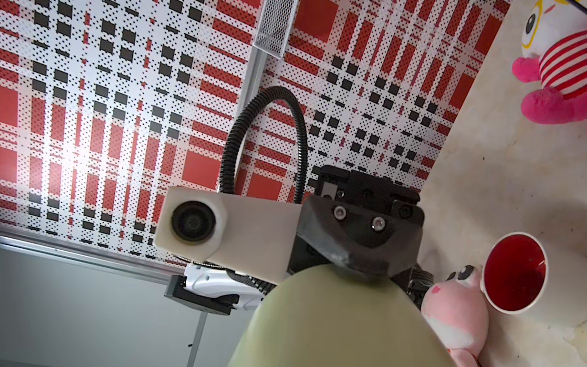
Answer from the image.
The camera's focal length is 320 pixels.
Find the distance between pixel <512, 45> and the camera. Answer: 54.8 cm.
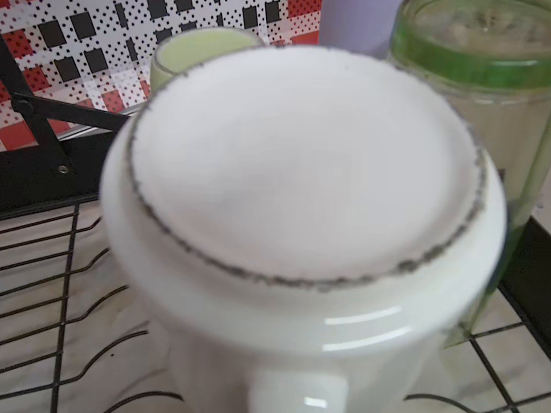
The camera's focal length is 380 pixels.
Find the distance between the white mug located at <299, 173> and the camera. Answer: 7.1 cm.
